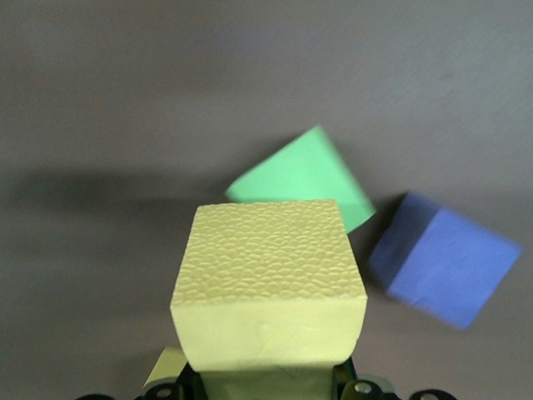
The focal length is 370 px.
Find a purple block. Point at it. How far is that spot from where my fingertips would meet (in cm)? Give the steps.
Where the fingertips would meet: at (272, 354), depth ≈ 16.4 cm
Purple block: at (439, 263), depth ≈ 21.5 cm
Ahead = object depth - fingertip depth = 21.5 - 16.4 = 5.1 cm
Right of the fingertips ≈ 9.5 cm
Down from the fingertips ≈ -3.5 cm
Distance = sqrt(ahead^2 + right^2 + down^2) = sqrt(5.1^2 + 9.5^2 + (-3.5)^2) = 11.3 cm
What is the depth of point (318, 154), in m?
0.20
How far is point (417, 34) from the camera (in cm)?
24.2
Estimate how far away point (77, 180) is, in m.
0.26
